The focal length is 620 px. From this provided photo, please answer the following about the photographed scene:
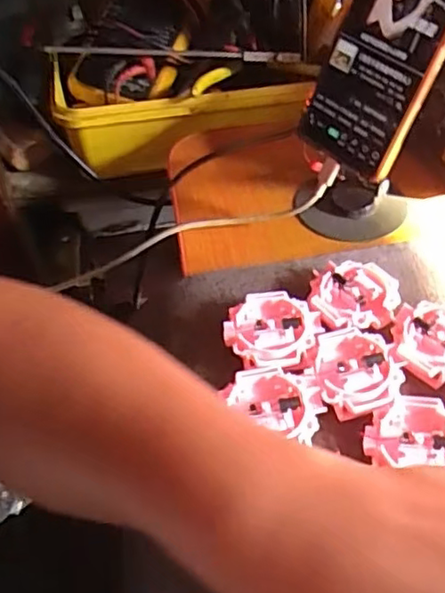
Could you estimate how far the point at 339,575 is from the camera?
165 mm

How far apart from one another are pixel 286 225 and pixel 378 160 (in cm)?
8.6

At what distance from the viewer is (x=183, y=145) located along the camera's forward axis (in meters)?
0.523

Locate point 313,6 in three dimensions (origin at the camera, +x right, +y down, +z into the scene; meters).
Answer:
(0.083, -0.264, 0.557)

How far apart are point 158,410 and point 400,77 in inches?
10.06

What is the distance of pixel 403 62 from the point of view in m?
0.361

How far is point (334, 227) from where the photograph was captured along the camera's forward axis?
0.443 metres

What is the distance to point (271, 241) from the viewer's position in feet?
1.441

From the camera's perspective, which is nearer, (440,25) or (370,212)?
(440,25)

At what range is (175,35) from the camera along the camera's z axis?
1.986 ft

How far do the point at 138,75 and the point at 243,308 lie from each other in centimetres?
30.7

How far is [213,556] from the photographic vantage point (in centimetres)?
19.2

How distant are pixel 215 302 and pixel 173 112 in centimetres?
23.2

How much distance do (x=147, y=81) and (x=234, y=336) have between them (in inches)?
12.93

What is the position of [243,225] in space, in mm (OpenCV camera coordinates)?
(16, -51, 442)

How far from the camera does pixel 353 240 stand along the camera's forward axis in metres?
0.431

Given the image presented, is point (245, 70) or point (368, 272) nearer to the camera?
point (368, 272)

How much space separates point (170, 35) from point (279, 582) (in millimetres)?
547

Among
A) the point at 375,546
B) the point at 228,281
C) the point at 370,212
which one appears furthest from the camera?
the point at 370,212

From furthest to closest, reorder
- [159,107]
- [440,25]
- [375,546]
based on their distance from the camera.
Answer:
[159,107]
[440,25]
[375,546]

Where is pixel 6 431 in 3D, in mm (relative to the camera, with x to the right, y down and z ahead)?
(-85, 54, 261)

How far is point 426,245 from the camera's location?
0.419 m

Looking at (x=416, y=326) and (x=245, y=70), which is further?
(x=245, y=70)
